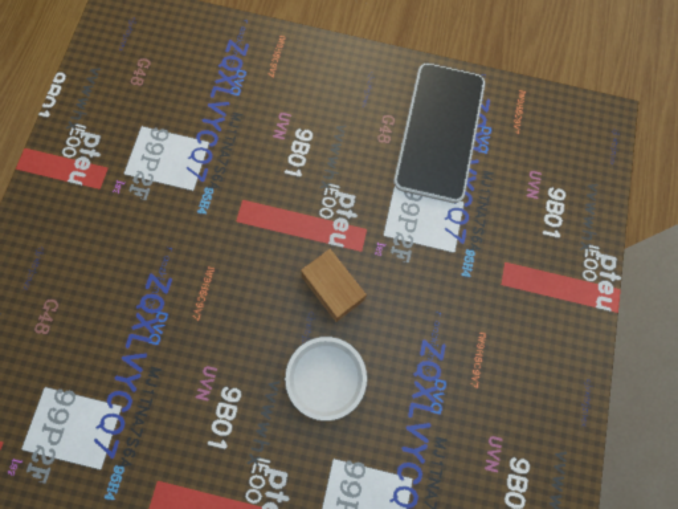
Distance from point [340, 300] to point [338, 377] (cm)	7.2 cm
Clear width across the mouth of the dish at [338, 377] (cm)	6.5 cm
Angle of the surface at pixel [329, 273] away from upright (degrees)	90°
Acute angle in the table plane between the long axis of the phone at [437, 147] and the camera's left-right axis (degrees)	77°
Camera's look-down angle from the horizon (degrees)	75°
